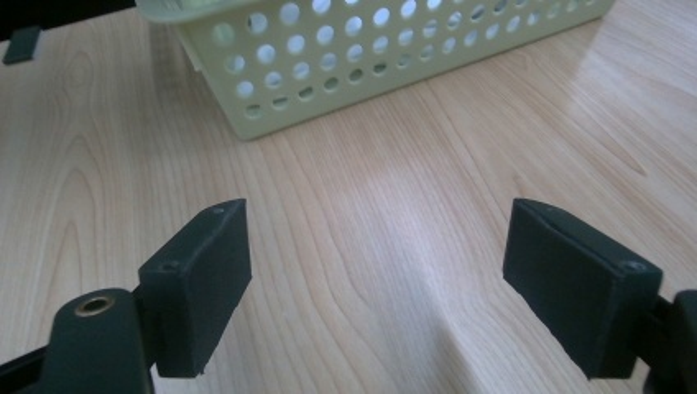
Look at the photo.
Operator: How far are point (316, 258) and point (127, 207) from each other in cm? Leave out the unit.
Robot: 11.0
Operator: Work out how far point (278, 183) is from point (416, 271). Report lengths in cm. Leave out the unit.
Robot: 8.6
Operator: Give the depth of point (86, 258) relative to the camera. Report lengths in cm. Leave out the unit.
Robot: 17.7
